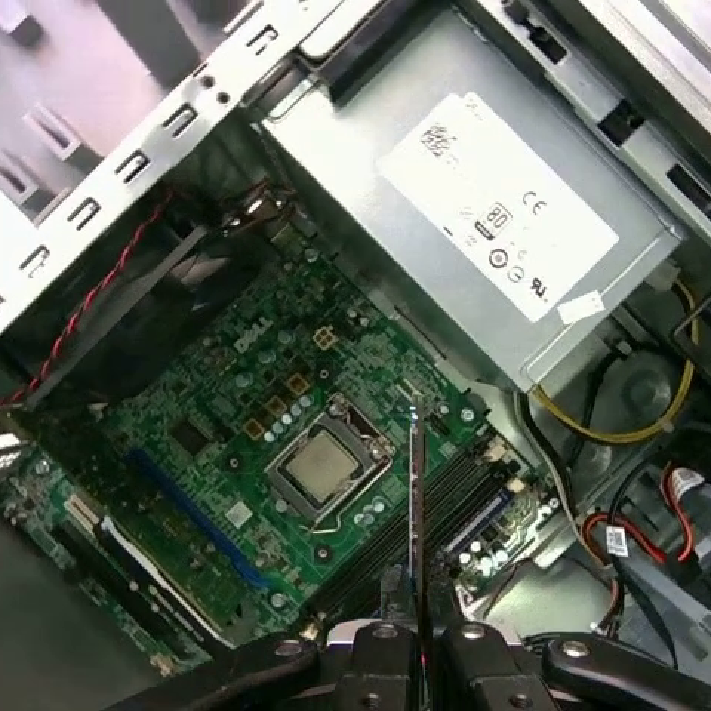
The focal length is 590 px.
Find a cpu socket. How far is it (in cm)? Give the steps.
Location: (341, 452)
Endpoints: (290, 502), (369, 423)
Size in the image = sqrt((369 - 290)^2 + (502 - 423)^2) = 112 px
Physical size: about 6.5 cm
Distance from the camera = focal length * physical size / size in the image = 590 * 6.5 / 112 = 34.2 cm
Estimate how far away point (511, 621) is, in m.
0.361
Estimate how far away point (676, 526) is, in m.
0.352
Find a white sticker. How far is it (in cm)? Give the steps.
Location: (465, 171)
Endpoints: (421, 125), (577, 281)
Size in the image = sqrt((577 - 421)^2 + (281 - 125)^2) = 221 px
Physical size: about 7.7 cm
Distance from the camera = focal length * physical size / size in the image = 590 * 7.7 / 221 = 20.6 cm
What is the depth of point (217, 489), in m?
0.348
